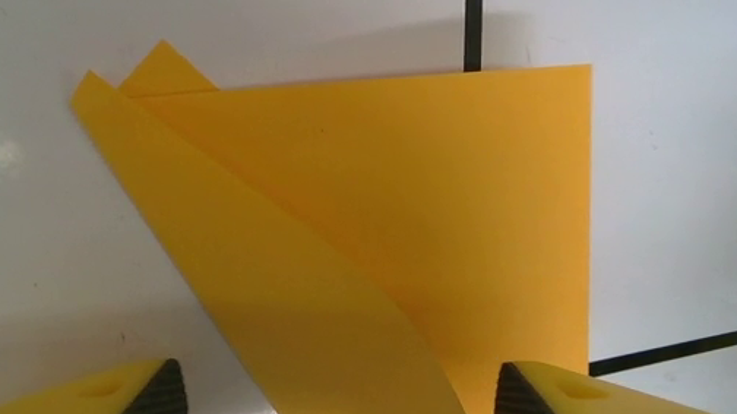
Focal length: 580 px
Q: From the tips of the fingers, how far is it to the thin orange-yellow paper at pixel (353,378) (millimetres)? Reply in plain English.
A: approx 5 millimeters
